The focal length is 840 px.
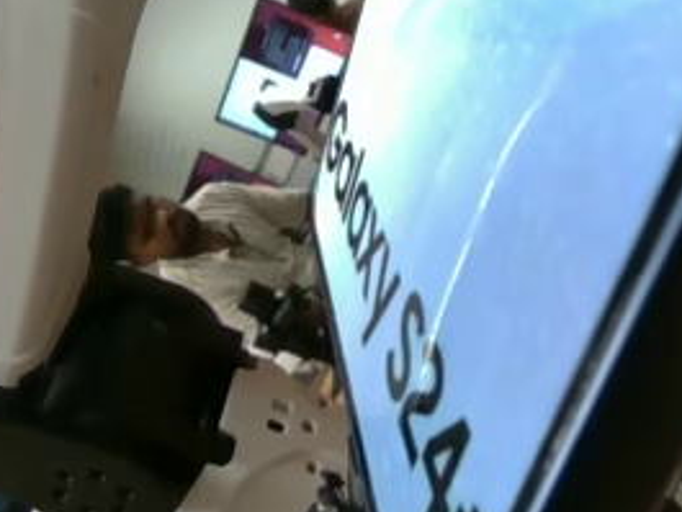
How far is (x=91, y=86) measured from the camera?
239mm

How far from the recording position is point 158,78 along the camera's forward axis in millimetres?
3710

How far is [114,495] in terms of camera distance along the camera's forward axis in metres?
0.34

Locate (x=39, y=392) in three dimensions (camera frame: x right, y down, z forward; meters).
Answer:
(-0.110, 0.050, 0.318)

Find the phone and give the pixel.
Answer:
[570,117]

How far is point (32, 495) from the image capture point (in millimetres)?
339

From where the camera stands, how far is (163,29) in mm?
3672

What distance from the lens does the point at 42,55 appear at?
0.23 meters

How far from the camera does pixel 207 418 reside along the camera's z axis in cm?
34.9

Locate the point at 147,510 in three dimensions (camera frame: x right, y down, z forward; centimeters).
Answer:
(-7.6, 10.1, 34.0)

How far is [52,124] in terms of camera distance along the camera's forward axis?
244 mm
